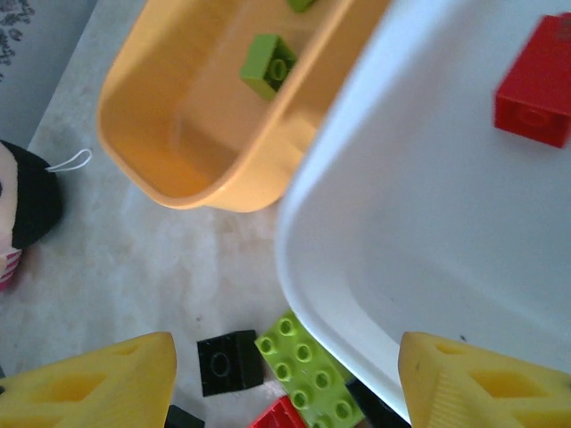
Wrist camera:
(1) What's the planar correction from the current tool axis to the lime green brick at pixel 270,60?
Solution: 0.9 centimeters to the left, 6.6 centimeters up
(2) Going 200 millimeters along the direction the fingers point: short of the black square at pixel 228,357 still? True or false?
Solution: false
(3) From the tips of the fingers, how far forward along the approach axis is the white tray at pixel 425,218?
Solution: 9.4 centimeters
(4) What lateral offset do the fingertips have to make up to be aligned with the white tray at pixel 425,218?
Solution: 7.2 centimeters to the right
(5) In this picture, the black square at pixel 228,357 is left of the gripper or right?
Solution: left
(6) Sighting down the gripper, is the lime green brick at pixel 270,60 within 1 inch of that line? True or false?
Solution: false
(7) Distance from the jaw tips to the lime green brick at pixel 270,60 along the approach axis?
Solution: 17.7 centimeters
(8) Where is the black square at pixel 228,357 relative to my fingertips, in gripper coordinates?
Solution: 3.3 centimeters to the left, 8.7 centimeters down, 7.8 centimeters forward
